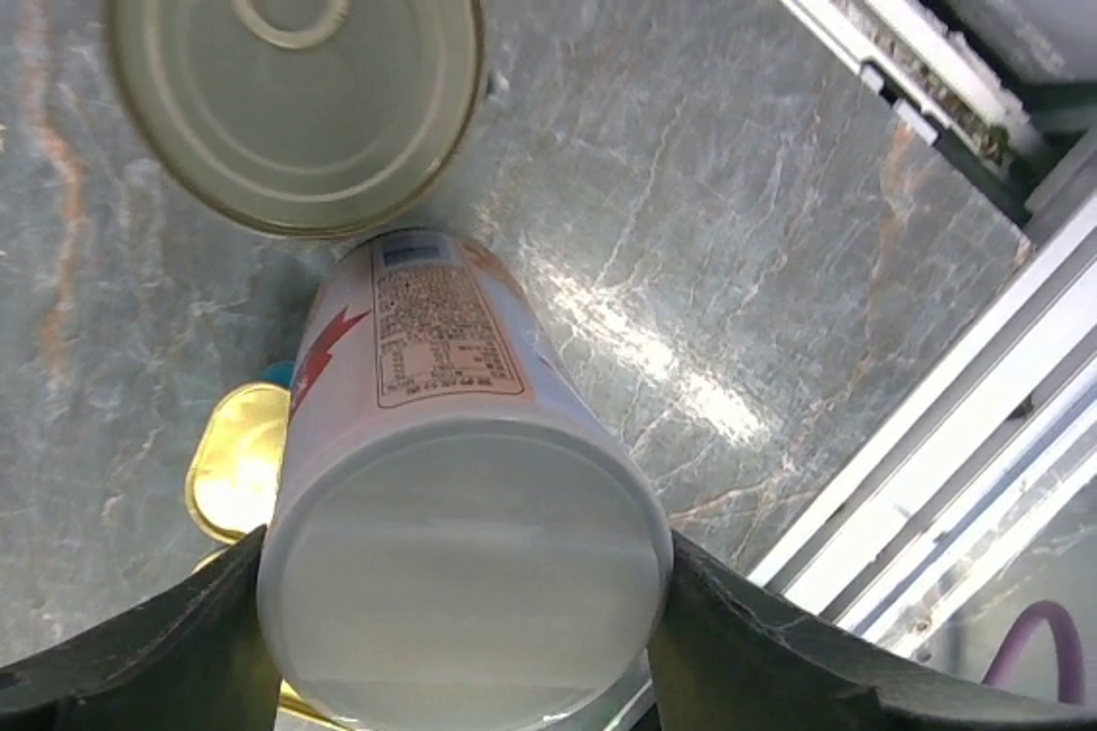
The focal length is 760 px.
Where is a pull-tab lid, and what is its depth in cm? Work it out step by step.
Pixel: (304, 115)
Opposite edges: (134, 117), (469, 117)
Size in the image = 469 - 134 = 335 px
Actual size ≈ 6.7 cm
Distance from the camera = focal length * actual size / size in the image = 760 * 6.7 / 335 = 15.2 cm
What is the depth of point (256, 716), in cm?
12.1
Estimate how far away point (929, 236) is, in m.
0.273
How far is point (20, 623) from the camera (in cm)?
30.4
